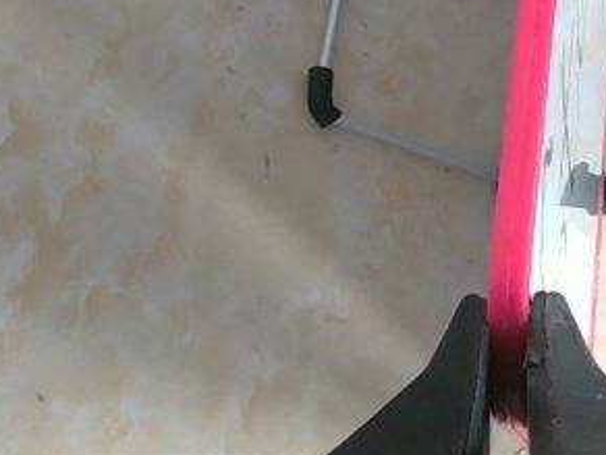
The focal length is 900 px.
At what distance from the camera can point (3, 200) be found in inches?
13.17

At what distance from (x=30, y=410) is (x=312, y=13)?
0.20 meters

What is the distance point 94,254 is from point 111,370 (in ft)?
0.14

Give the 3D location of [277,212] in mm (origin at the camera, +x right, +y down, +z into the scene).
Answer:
(-8, -6, 378)

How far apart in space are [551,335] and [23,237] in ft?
0.82

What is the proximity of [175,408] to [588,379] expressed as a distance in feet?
0.86

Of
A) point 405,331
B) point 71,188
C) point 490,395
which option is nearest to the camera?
point 490,395

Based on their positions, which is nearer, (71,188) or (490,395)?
(490,395)

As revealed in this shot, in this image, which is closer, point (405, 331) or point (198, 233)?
point (198, 233)

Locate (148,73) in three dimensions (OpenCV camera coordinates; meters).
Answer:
(-0.056, -0.059, 0.364)

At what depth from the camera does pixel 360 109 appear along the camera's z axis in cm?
40.4

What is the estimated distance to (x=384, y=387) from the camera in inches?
15.13

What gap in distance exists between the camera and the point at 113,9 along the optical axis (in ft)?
1.19

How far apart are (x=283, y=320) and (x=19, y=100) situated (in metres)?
0.12

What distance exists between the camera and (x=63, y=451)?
1.075 ft

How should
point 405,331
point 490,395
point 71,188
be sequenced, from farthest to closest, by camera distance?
point 405,331, point 71,188, point 490,395

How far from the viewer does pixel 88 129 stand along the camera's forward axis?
1.150ft

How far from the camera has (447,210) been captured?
1.362ft

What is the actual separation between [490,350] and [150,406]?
246 mm

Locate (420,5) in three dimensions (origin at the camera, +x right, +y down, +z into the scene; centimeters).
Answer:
(5.7, -10.7, 43.0)

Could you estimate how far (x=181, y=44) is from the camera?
0.37 m

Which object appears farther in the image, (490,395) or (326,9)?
(326,9)

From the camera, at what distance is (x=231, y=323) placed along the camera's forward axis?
1.183ft
